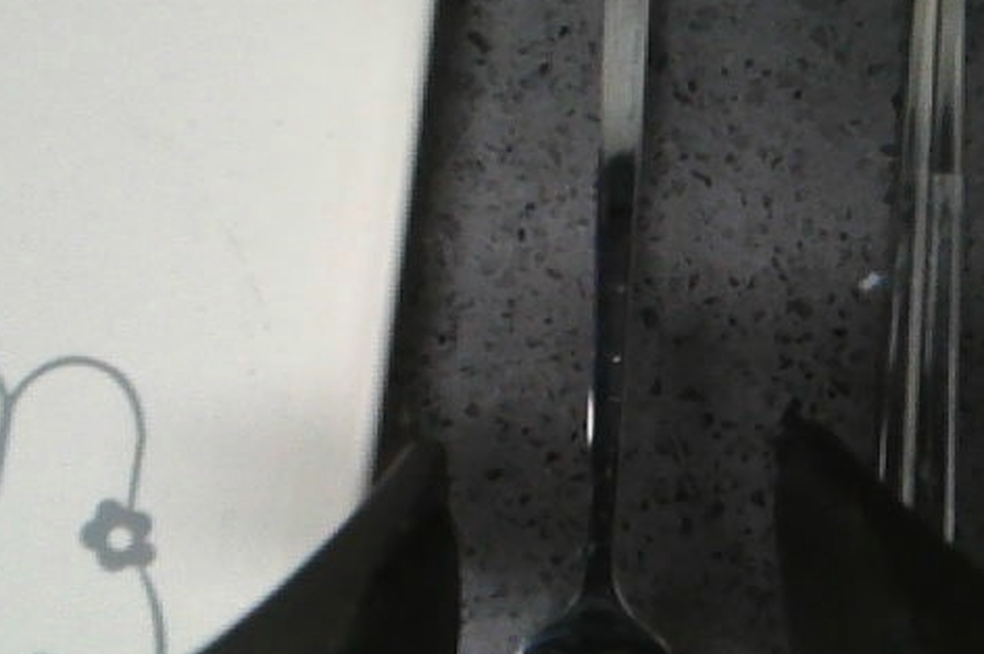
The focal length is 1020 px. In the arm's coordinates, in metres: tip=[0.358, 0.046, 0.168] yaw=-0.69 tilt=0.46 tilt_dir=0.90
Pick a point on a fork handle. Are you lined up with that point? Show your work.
Fork handle: pixel (626, 138)
Going straight down, the gripper lands at: (624, 457)
Offset right in the image ≈ 0.001 m
Offset up in the image ≈ 0.052 m
Image right, in the arm's axes = (cos(yaw), sin(yaw)) = (cos(-0.69), sin(-0.69)) = (0.771, -0.637)
Image up, in the arm's axes = (-sin(yaw), cos(yaw)) = (0.637, 0.771)
Move = offset right × image right + offset up × image up = 0.001 × (0.771, -0.637) + 0.052 × (0.637, 0.771) = (0.034, 0.039) m
Target = tip + move = (0.358, 0.046) + (0.034, 0.039) = (0.392, 0.085) m
Length of the move = √(0.034² + 0.039²) = 0.052 m
Lined up (within 0.02 m)? 0.052 ≥ 0.02, so no
